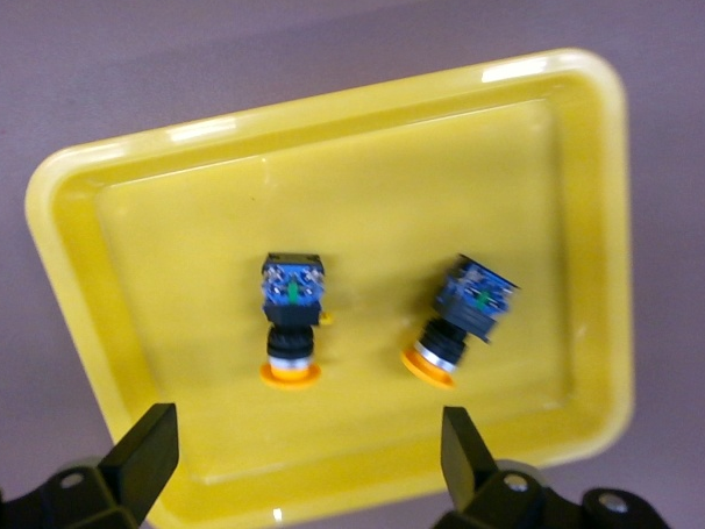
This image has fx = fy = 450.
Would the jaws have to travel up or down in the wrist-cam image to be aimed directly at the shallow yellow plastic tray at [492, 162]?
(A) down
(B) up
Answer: (B)
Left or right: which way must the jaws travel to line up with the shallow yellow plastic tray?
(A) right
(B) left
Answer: (A)
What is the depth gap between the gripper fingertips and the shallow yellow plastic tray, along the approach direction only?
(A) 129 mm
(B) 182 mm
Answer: (A)
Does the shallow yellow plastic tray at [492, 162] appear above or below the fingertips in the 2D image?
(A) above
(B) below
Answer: (A)
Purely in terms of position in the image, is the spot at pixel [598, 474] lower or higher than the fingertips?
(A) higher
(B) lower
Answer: (B)
